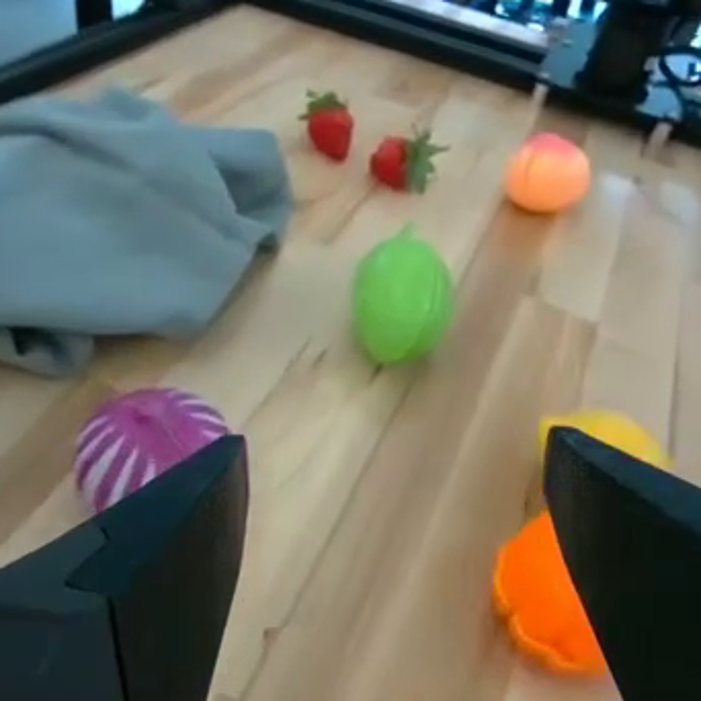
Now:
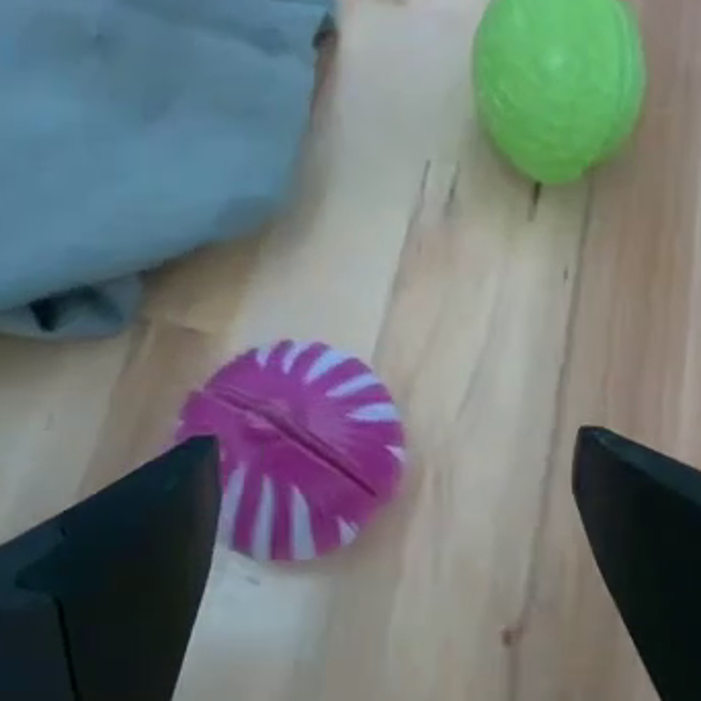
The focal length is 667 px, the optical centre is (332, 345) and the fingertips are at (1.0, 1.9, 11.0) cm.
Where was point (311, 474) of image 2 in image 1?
[166, 454]
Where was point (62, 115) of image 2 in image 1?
[84, 233]
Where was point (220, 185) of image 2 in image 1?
[169, 298]
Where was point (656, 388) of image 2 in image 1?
[421, 499]
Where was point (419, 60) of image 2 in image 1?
[327, 279]
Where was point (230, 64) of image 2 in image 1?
[200, 238]
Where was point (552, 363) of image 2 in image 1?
[354, 471]
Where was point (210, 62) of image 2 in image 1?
[188, 233]
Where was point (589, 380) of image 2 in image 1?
[374, 488]
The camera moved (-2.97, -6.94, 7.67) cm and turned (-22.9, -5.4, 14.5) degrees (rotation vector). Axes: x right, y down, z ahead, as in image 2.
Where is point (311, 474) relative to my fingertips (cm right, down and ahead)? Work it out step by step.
In image 1: (166, 454)
Lens distortion: small
With the camera's turn undone = (166, 454) rotated by (22.9, 5.4, -14.5) degrees = (229, 217)
Parallax in y = 217 - 474 = -257 px
Pixels from centre = 217 - 345 = -128 px
Depth = (focal length * move down - pixels from centre * move ahead) / parallax = (667 * (-6.94) - (-128) * 7.67) / (-257) = (-4628.98 - (-981.76)) / (-257) = -3647.22 / (-257) = 14.2 cm
Right of the camera = (x - centre x) * depth / focal length = (311 - 332) * 14.2 / 667 = -0.4 cm
Down from the camera = (y - centre y) * depth / focal length = (474 - 345) * 14.2 / 667 = 2.7 cm
Offset = (right, down, depth) - fingertips = (-0.4, 2.7, 14.2) - (1.0, 1.9, 11.0) = (-1.4, 0.8, 3.2) cm
Between the fingers? no
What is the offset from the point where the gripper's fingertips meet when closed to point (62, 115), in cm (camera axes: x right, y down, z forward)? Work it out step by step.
In image 1: (84, 233)
Lens distortion: small
With the camera's turn undone = (84, 233) rotated by (22.9, 5.4, -14.5) degrees = (66, 5)
Parallax in y = 5 - 115 = -110 px
Pixels from centre = 5 - 345 = -340 px
Depth = (focal length * move down - pixels from centre * move ahead) / parallax = (667 * (-6.94) - (-340) * 7.67) / (-110) = (-4628.98 - (-2607.8)) / (-110) = -2021.18 / (-110) = 18.4 cm
Right of the camera = (x - centre x) * depth / focal length = (62 - 332) * 18.4 / 667 = -7.4 cm
Down from the camera = (y - centre y) * depth / focal length = (115 - 345) * 18.4 / 667 = -6.3 cm
Offset = (right, down, depth) - fingertips = (-7.4, -6.3, 18.4) - (1.0, 1.9, 11.0) = (-8.4, -8.2, 7.4) cm
Between the fingers? no
